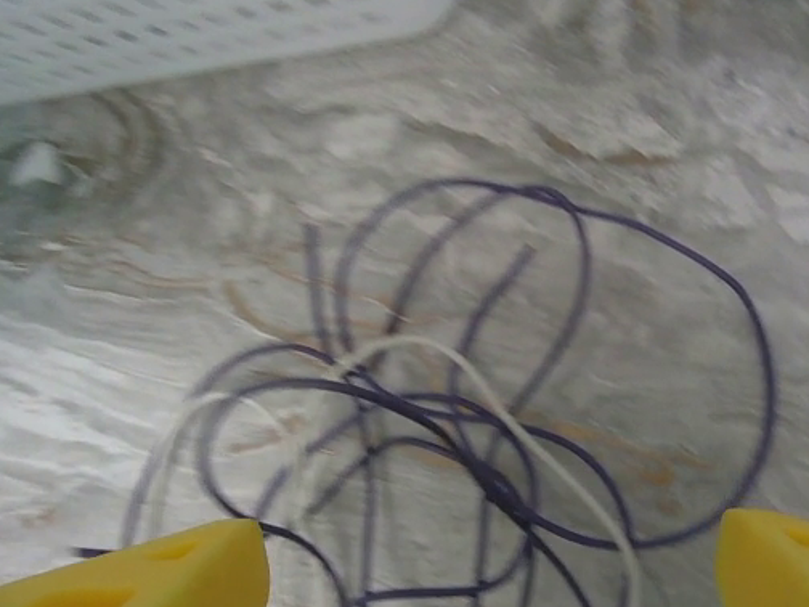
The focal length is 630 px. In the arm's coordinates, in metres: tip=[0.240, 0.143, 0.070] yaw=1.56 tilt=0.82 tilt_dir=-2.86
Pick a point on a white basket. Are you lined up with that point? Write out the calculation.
White basket: pixel (81, 5)
Spot straight below the gripper: (563, 536)
Error right in the image: about -0.107 m
Error up in the image: about 0.133 m
Image right, in the arm's axes = (cos(yaw), sin(yaw)) = (cos(1.56), sin(1.56)) = (0.011, 1.000)
Image up, in the arm's axes = (-sin(yaw), cos(yaw)) = (-1.000, 0.011)
Move = error right * image right + error up * image up = -0.107 * (0.011, 1.000) + 0.133 * (-1.000, 0.011) = (-0.134, -0.106) m
Target = tip + move = (0.240, 0.143) + (-0.134, -0.106) = (0.106, 0.037) m
Distance to move = sqrt((-0.134)^2 + (-0.106)^2) = 0.171 m
Lined up (within 0.02 m)? 0.171 >= 0.02, so no
